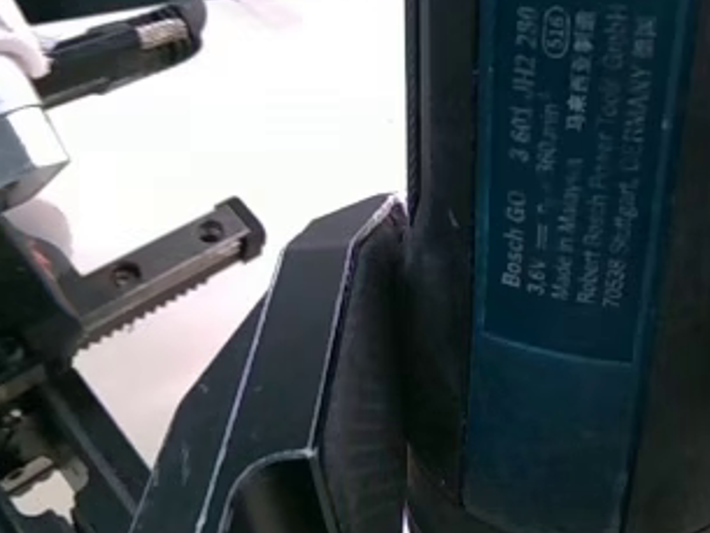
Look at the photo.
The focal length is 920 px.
Prompt: Could you figure out which of the spot at pixel (x=12, y=429) and the spot at pixel (x=483, y=108) is farther away?
Response: the spot at pixel (x=12, y=429)

Prompt: how far is it the spot at pixel (x=12, y=429) to the spot at pixel (x=483, y=108)
In cm, please. A rough figure will do.
Response: roughly 12 cm

Prompt: Are the camera and the spot at pixel (x=508, y=268) separated by more than 10 cm? (Y/N)
Response: N

